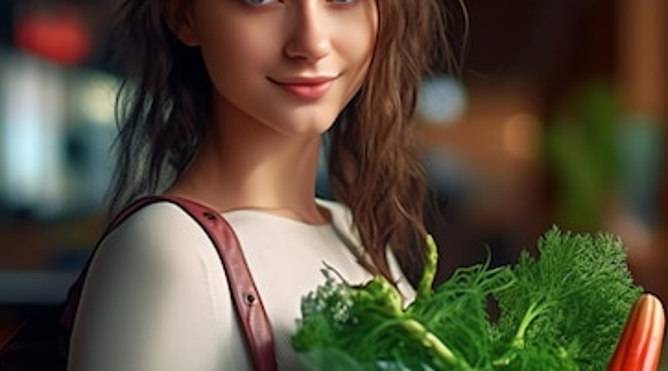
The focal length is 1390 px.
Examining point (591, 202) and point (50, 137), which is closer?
point (591, 202)

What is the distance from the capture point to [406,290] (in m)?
1.59

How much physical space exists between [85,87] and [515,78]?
59.1 ft

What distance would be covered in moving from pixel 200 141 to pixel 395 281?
0.28 metres

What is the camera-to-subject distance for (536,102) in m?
32.8

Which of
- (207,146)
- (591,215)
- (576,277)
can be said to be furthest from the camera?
(591,215)

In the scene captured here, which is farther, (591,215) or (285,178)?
(591,215)

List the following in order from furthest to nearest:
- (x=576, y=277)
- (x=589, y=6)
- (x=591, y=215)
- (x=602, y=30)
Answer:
(x=589, y=6) → (x=602, y=30) → (x=591, y=215) → (x=576, y=277)

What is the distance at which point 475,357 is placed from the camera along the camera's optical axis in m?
1.16

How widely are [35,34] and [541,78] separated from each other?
59.2 feet

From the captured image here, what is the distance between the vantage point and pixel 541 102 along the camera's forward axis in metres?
27.6

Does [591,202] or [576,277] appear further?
[591,202]

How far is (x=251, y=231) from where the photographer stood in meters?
1.37

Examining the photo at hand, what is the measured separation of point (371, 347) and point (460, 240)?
20.1m

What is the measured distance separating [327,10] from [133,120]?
0.93 ft

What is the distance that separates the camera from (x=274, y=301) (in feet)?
4.32

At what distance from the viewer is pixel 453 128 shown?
127 feet

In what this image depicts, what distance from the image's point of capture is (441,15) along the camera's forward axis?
5.13ft

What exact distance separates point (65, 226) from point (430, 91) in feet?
42.3

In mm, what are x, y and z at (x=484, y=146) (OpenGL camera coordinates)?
(4219, 1086, -38817)

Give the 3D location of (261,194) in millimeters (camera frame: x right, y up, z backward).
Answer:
(-75, -9, -1436)

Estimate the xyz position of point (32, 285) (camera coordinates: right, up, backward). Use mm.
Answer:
(-2050, -677, -9551)

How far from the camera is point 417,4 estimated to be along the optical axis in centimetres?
146
